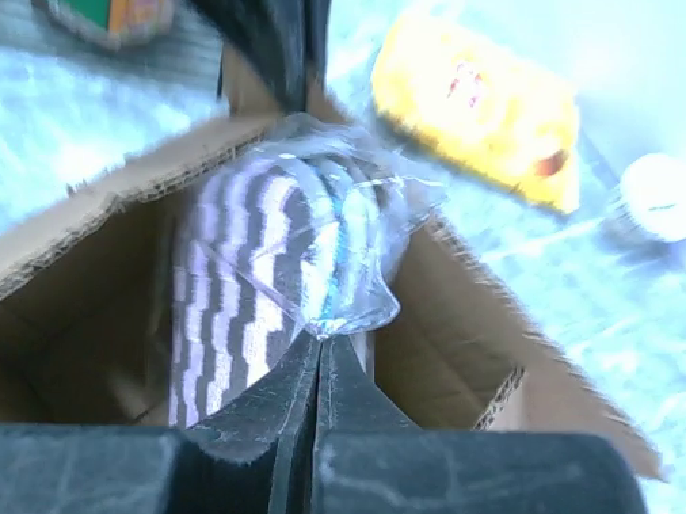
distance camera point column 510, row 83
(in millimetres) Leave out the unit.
594
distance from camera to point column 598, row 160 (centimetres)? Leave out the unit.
63.6
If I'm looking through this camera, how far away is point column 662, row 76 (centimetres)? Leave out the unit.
54.6
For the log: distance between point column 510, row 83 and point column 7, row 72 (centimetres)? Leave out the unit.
49.6
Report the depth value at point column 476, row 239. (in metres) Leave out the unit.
0.547
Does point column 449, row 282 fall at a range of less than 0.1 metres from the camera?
no
